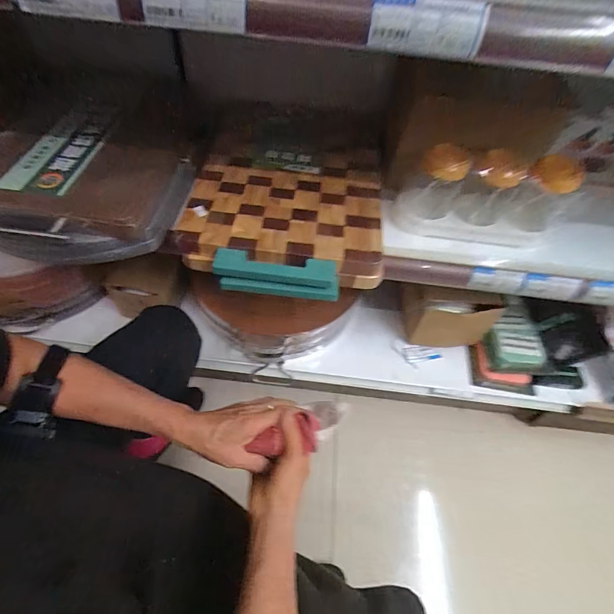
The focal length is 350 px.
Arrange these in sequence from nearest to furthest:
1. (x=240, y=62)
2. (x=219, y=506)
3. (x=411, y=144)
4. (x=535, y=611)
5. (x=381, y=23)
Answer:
(x=381, y=23), (x=240, y=62), (x=219, y=506), (x=411, y=144), (x=535, y=611)

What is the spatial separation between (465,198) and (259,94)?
325mm

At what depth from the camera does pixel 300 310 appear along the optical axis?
0.69 meters

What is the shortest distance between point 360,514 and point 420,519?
14.4cm

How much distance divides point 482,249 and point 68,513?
656 mm

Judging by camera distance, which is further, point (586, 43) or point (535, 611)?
point (535, 611)

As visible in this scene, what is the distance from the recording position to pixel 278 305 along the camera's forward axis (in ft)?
2.32

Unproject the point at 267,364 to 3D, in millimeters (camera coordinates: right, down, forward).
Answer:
(-87, 124, 742)

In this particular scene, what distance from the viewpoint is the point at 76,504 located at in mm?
350

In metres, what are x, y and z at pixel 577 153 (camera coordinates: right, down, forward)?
(0.467, -0.266, 0.626)

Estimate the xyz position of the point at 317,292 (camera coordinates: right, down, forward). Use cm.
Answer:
(1.2, -2.0, 45.8)

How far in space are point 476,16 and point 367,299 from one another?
58.4cm

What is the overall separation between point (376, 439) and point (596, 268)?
0.53 m

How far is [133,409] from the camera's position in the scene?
1.250ft

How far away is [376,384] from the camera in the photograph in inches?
29.71

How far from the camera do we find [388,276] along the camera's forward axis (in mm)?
550

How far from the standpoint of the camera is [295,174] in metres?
0.56

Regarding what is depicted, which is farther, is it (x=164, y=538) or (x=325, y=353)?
(x=325, y=353)

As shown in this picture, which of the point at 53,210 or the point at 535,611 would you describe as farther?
the point at 535,611

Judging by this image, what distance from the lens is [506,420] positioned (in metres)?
0.88

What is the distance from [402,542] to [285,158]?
0.80 m

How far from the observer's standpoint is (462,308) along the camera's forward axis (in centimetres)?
68.5

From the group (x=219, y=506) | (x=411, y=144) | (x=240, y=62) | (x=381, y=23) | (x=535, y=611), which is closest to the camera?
(x=381, y=23)
